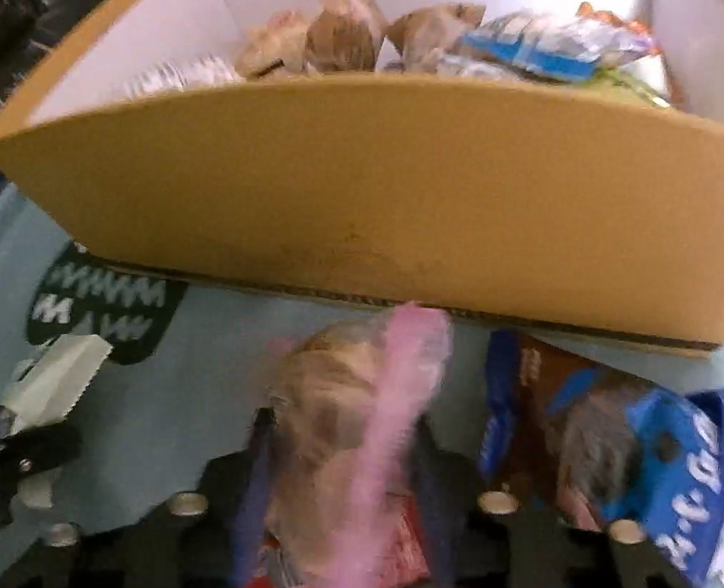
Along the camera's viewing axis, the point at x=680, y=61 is 0.171 meters out.
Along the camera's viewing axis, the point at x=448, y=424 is 0.165 meters out.
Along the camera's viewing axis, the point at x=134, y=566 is 0.056 meters out.
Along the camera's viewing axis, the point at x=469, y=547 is 0.069 meters out.
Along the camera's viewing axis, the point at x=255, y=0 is 0.285 meters out.
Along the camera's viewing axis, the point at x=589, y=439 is 0.125 meters out.
